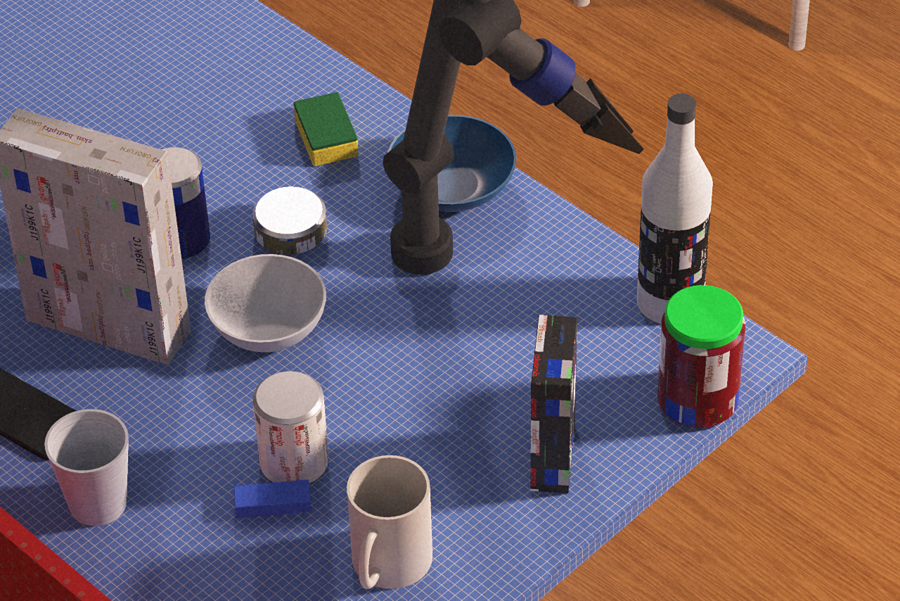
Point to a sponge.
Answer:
[325,129]

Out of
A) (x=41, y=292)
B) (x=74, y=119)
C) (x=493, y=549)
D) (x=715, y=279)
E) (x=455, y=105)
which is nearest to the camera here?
(x=493, y=549)

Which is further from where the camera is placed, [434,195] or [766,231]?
[766,231]

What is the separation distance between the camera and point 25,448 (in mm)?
2869

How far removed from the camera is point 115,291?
2897 millimetres

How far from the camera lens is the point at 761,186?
426.2cm

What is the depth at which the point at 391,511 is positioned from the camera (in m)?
2.770

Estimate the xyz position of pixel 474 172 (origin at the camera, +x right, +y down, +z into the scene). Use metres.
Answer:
(0.030, -0.152, 3.152)

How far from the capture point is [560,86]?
101.65 inches

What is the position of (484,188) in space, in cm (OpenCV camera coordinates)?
(4.1, -13.1, 313.1)

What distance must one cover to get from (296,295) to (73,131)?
13.51 inches

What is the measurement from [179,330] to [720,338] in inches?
24.04

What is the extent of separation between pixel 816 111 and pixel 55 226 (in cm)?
185.2

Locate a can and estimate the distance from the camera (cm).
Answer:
(290, 220), 305.7 cm

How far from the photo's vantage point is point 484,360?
2.949m

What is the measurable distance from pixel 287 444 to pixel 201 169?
391 mm

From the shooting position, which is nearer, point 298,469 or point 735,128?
point 298,469

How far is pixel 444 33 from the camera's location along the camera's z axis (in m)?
2.541

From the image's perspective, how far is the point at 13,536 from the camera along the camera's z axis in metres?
2.600
